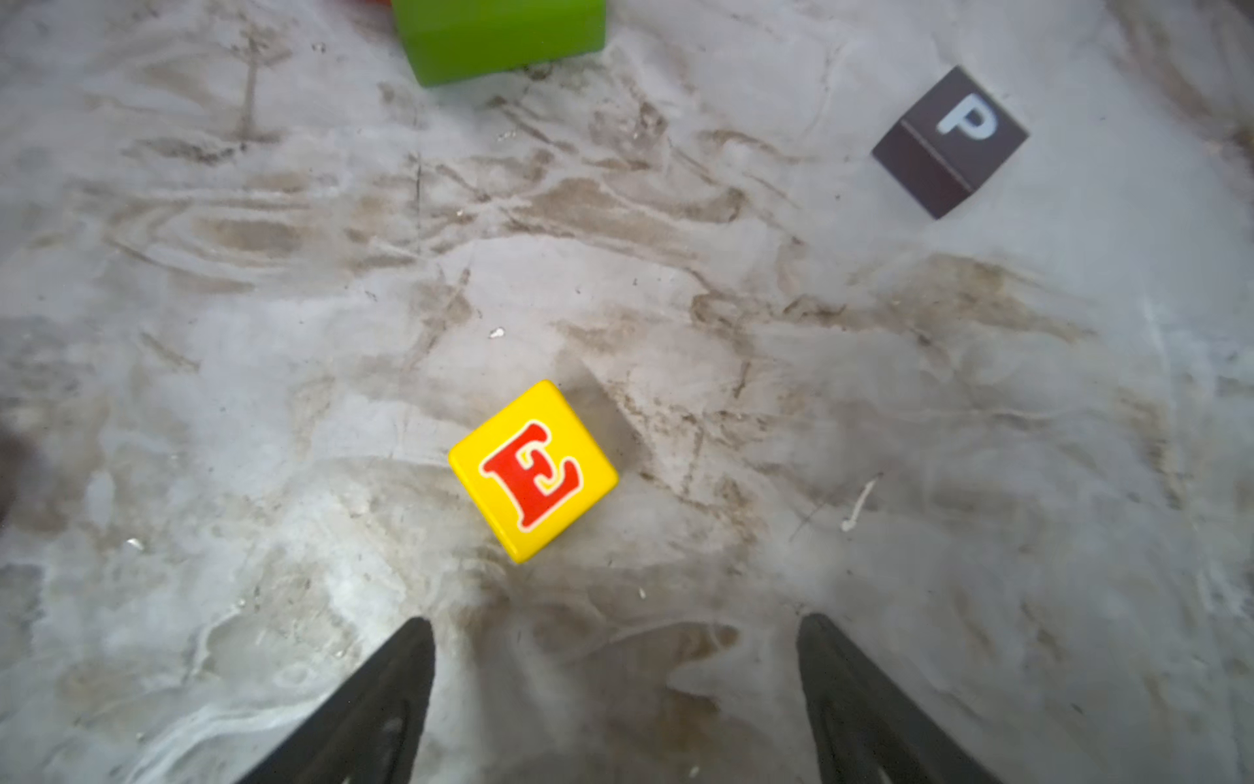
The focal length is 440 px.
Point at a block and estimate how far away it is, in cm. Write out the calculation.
Position in the image: (955, 137)
Opposite edges: (912, 106), (986, 180)
Span in the image = √((986 − 912)² + (180 − 106)²) = 105 px
Actual span ≈ 2.9 cm
Depth = focal length × actual span / span in the image = 440 × 2.9 / 105 = 12.2 cm
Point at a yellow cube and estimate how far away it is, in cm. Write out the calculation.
Position in the image: (533, 469)
Opposite edges: (480, 510), (587, 430)
Span in the image = √((587 − 480)² + (510 − 430)²) = 134 px
Actual span ≈ 2.9 cm
Depth = focal length × actual span / span in the image = 440 × 2.9 / 134 = 9.5 cm
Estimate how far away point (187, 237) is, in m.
0.123
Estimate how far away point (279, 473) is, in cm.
11.3
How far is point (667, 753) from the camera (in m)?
0.108
